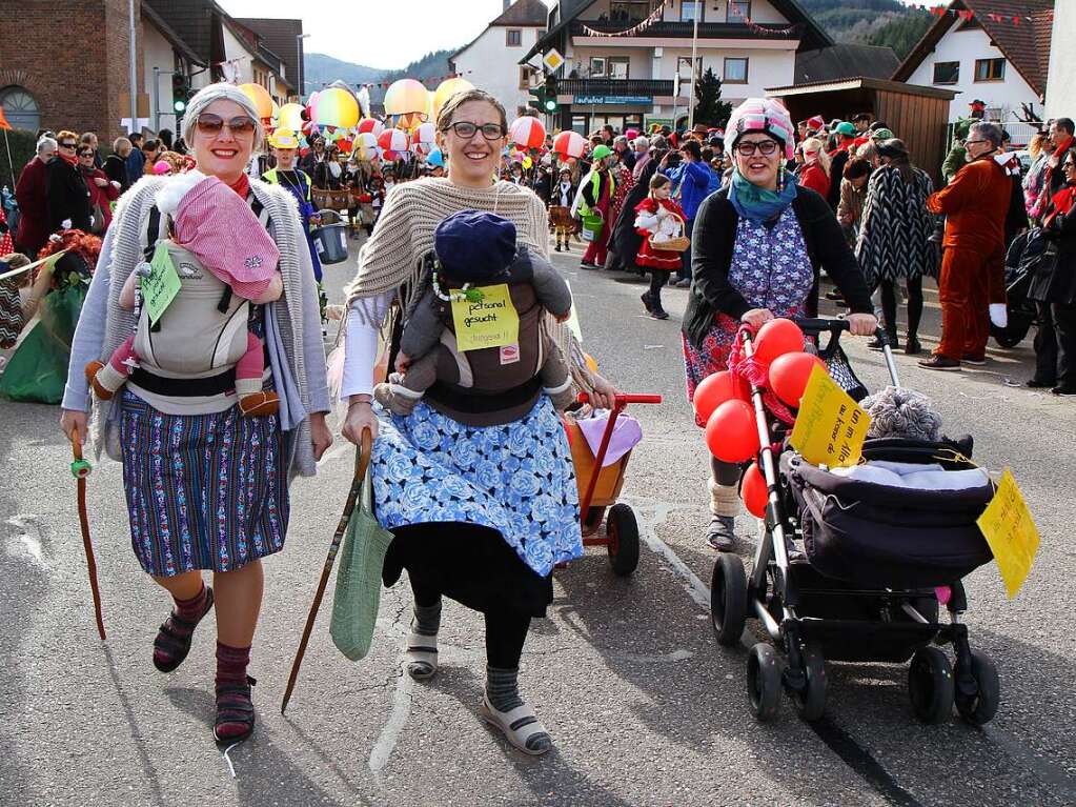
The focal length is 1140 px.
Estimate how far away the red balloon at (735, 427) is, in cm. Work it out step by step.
Endpoints: (733, 399), (733, 463)
Real size ≈ 25.1 cm
Apparent size = 463 − 399 = 64 px
Distance from the camera = focal length × real size ÷ apparent size = 1140 × 25.1 ÷ 64 = 447.1 cm
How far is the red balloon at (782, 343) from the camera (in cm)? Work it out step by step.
Endpoints: (753, 357), (804, 335)
Real size ≈ 21.1 cm
Apparent size = √((804 − 753)² + (357 − 335)²) = 56 px
Distance from the camera = focal length × real size ÷ apparent size = 1140 × 21.1 ÷ 56 = 429.5 cm
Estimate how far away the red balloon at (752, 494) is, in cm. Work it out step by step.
Endpoints: (754, 462), (756, 518)
Real size ≈ 21.1 cm
Apparent size = √((756 − 754)² + (518 − 462)²) = 56 px
Distance from the camera = focal length × real size ÷ apparent size = 1140 × 21.1 ÷ 56 = 429.5 cm
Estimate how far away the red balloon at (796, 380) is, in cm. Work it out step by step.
Endpoints: (810, 353), (779, 400)
Real size ≈ 20.5 cm
Apparent size = √((810 − 779)² + (400 − 353)²) = 56 px
Distance from the camera = focal length × real size ÷ apparent size = 1140 × 20.5 ÷ 56 = 417.3 cm
